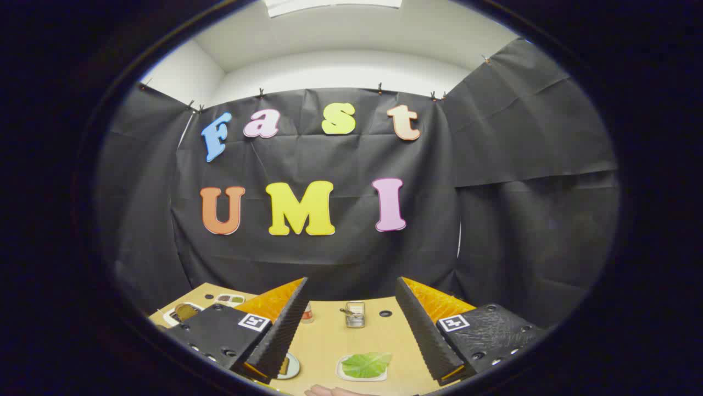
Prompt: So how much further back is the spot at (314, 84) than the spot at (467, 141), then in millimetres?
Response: 145 mm

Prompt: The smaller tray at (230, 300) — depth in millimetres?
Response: 545 mm

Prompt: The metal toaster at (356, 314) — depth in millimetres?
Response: 532 mm

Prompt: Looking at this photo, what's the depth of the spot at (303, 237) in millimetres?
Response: 870 mm

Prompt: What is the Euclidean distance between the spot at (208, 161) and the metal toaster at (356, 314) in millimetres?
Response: 1232 mm

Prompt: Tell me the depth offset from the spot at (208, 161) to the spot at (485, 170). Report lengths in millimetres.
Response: -108 mm

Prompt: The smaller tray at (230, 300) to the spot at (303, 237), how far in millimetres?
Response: 572 mm

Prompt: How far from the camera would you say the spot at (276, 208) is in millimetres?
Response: 858 mm

